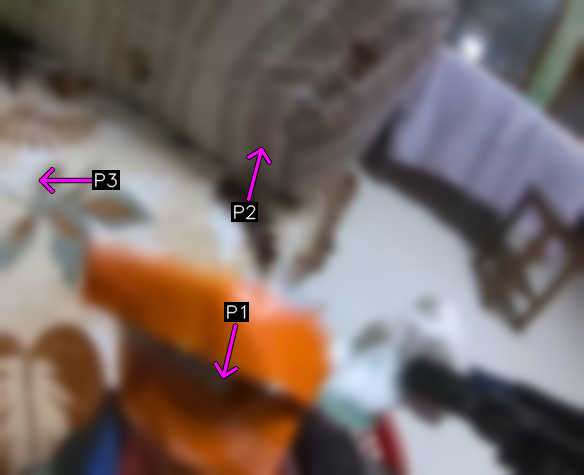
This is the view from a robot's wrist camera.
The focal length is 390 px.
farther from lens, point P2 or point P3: point P2
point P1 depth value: 79 millimeters
